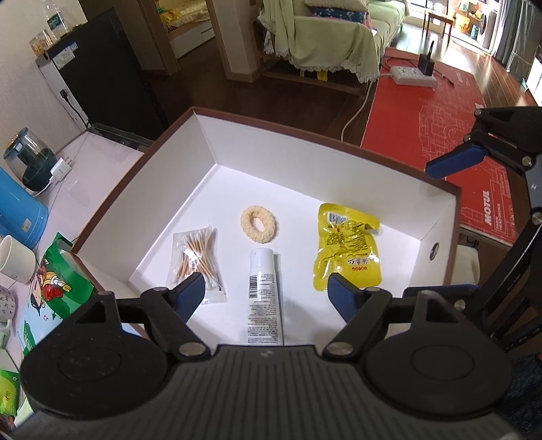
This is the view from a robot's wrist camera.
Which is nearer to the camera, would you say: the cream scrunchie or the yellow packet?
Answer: The yellow packet
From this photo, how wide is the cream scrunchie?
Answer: 44 mm
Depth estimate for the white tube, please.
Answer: 258 mm
